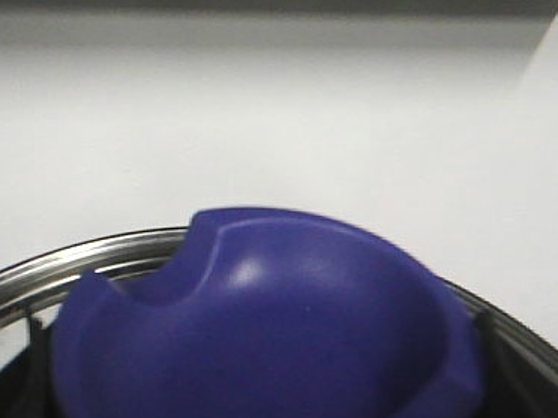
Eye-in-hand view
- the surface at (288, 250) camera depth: 0.125 m
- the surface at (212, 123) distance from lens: 0.405 m
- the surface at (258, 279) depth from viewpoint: 0.122 m
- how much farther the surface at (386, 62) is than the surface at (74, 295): 0.318 m
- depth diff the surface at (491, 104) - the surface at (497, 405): 0.370 m
